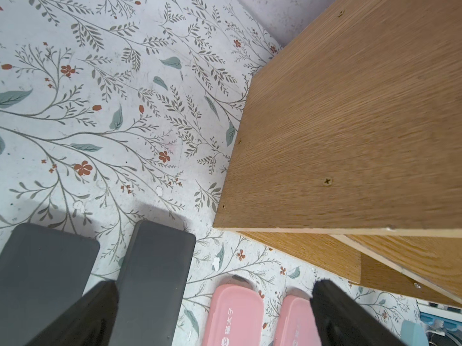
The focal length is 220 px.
Quick check: fingertips to the black cases at (153,278), along the approach axis, how far?
(A) 86 millimetres
(B) 140 millimetres
(C) 228 millimetres
Answer: (A)
How far must I translate sideways so my jaws align with the black cases at (153,278)?
(A) left: 67 millimetres
(B) right: 67 millimetres
Answer: (A)
